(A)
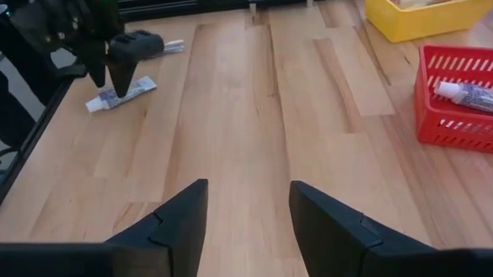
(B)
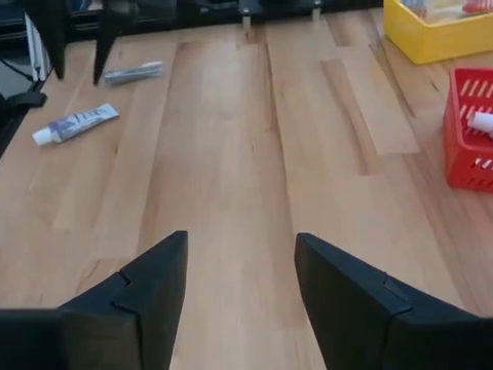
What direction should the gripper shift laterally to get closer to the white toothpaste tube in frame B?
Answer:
left
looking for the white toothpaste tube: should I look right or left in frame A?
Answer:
right
